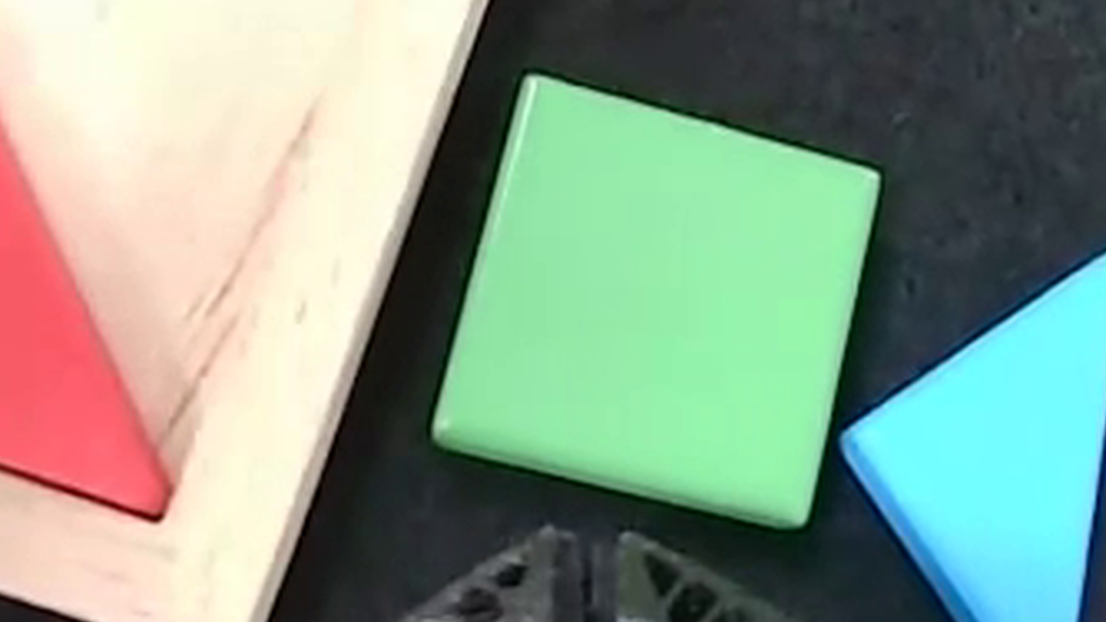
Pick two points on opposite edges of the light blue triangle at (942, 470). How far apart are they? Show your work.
Physical size: about 2.5 cm
Edges: (846, 457), (1098, 493)
Size in the image = sqrt((1098 - 846)^2 + (493 - 457)^2) = 255 px
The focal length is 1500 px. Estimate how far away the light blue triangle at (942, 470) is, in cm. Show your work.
Depth = focal length * physical size / size in the image = 1500 * 2.5 / 255 = 14.7 cm
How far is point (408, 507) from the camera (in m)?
0.148
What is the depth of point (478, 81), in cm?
15.5
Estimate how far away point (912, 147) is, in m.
0.161
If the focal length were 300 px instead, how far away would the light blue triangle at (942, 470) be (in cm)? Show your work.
Depth = focal length * physical size / size in the image = 300 * 2.5 / 255 = 2.9 cm
